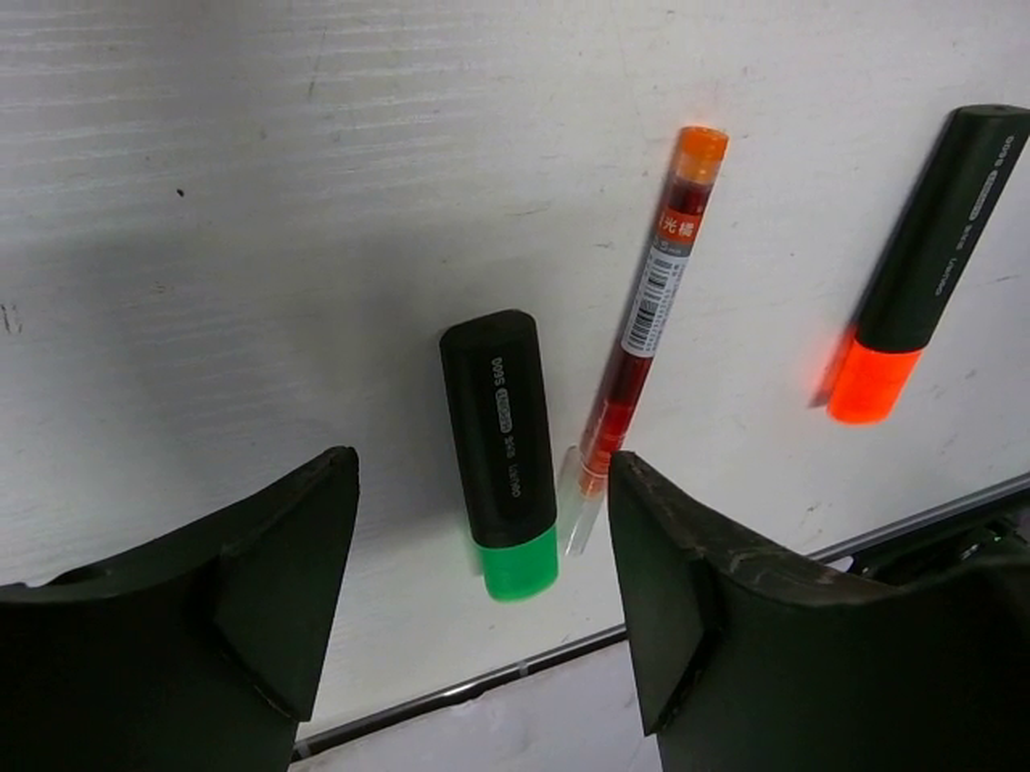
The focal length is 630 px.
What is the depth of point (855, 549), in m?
0.34
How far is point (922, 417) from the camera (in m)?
0.28
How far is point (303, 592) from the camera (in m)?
0.11
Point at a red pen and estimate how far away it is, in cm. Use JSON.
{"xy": [702, 145], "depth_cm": 14.0}
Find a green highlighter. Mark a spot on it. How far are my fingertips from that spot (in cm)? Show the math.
Where the fingertips would meet: pixel (480, 463), depth ≈ 14.9 cm
Green highlighter: pixel (491, 353), depth ≈ 15.0 cm
Ahead = object depth - fingertip depth = 15.0 - 14.9 = 0.1 cm
Right of the fingertips ≈ 0.3 cm
Down from the fingertips ≈ -2.6 cm
Straight-line distance = sqrt(ahead^2 + right^2 + down^2) = sqrt(0.1^2 + 0.3^2 + (-2.6)^2) = 2.6 cm
